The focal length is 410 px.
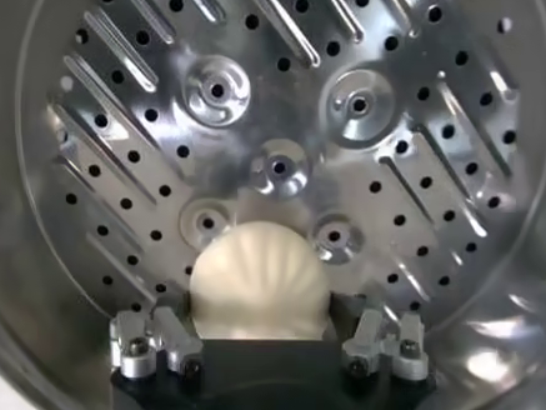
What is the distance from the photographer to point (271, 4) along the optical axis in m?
0.19

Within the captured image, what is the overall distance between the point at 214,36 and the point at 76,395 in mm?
187

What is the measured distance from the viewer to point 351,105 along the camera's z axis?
8.29 inches

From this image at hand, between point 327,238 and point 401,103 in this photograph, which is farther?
point 327,238

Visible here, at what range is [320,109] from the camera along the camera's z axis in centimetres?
21.1

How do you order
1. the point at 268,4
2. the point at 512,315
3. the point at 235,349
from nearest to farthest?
the point at 235,349 < the point at 268,4 < the point at 512,315

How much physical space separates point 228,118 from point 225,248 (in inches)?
2.77

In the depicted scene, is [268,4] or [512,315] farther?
[512,315]

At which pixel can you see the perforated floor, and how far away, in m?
(361, 135), 0.216 m

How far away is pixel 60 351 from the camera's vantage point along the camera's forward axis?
20.4 cm

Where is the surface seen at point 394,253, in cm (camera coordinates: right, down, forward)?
(6.9, 2.8, 24.1)

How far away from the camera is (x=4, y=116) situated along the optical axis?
193 millimetres

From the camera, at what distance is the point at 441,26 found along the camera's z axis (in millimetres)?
199

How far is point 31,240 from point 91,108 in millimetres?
83

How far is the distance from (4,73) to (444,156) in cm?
22.4

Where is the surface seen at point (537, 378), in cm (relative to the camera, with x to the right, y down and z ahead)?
(11.8, 7.8, 19.2)

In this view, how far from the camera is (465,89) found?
210mm

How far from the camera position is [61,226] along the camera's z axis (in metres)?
0.23
